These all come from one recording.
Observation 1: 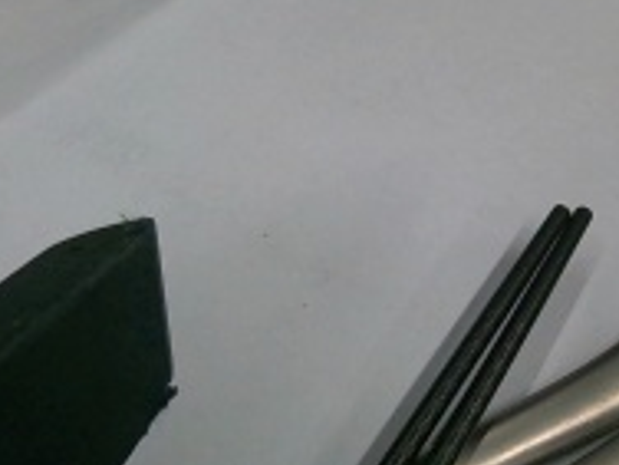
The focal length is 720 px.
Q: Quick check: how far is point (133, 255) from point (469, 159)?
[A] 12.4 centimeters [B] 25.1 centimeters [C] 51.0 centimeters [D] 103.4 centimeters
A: A
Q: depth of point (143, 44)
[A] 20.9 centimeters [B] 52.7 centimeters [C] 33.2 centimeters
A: A
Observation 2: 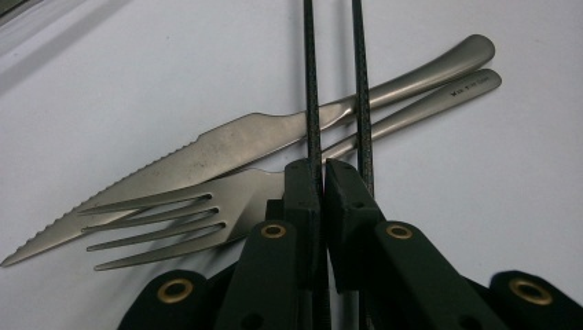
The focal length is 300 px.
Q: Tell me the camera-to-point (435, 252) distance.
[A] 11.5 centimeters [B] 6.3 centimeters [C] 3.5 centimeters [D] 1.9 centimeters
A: B
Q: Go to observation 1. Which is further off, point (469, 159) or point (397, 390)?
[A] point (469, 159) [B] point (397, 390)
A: A
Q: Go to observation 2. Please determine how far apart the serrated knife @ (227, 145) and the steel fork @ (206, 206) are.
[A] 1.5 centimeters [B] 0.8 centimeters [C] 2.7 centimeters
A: C
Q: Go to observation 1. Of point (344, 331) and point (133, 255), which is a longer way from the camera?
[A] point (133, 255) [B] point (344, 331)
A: B
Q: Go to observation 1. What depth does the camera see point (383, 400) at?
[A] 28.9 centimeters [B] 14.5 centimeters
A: B
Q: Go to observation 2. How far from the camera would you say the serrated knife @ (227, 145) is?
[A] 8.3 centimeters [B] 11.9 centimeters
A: B
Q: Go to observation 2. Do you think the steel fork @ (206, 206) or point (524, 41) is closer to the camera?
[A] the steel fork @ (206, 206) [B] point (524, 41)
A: A
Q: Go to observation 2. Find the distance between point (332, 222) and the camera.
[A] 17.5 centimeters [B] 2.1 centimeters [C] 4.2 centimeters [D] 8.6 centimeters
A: D
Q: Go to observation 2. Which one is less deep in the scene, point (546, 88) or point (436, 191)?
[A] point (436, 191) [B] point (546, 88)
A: A
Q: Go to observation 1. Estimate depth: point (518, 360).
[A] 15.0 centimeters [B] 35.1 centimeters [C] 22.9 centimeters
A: A
